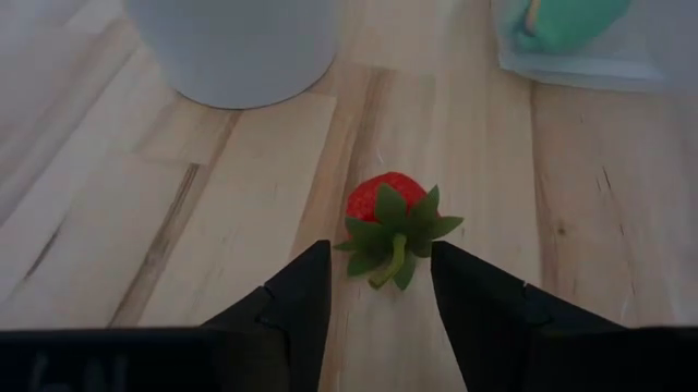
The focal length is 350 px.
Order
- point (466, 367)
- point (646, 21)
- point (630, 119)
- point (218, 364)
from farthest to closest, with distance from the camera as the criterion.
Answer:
point (646, 21) > point (630, 119) > point (466, 367) > point (218, 364)

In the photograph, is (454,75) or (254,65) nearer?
(254,65)

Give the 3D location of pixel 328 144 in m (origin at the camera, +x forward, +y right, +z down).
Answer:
(0.161, -0.010, -0.025)

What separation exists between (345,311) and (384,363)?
0.83 inches

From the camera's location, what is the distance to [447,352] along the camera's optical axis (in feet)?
0.389

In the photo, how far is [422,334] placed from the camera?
0.398 ft

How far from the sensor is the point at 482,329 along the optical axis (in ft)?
0.244

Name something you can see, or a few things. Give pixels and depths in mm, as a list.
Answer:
- toy strawberry (389, 222): 113 mm

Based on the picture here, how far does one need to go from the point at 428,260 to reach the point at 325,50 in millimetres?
115

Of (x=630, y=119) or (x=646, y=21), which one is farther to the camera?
(x=646, y=21)

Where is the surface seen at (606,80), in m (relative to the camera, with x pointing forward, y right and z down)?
(0.188, 0.137, -0.064)

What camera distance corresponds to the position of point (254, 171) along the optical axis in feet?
0.498

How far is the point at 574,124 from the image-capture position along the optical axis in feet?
0.562

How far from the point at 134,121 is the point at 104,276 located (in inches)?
2.93

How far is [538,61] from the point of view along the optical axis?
0.181 m

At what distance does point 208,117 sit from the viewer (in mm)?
166

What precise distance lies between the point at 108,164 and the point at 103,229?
0.102ft

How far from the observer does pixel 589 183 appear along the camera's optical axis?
0.155 metres
